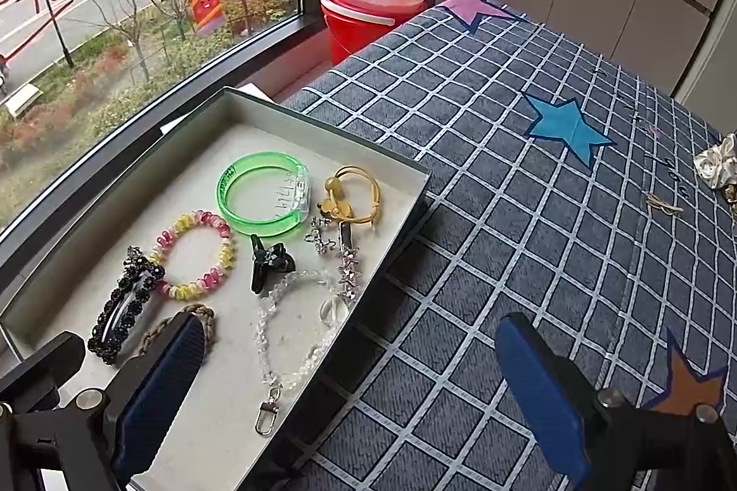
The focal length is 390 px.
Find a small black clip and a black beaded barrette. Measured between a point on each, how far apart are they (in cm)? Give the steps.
Small black clip: at (271, 258), depth ≈ 25.1 cm
Black beaded barrette: at (141, 272), depth ≈ 24.4 cm
Gap across the image ≈ 9.5 cm
Depth gap = 25.1 - 24.4 = 0.7 cm
Total distance = sqrt(gap across the image^2 + depth gap^2) = sqrt(9.5^2 + 0.7^2) = 9.5 cm
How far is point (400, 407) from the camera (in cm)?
21.8
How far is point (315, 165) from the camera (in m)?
0.327
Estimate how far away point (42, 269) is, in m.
0.220
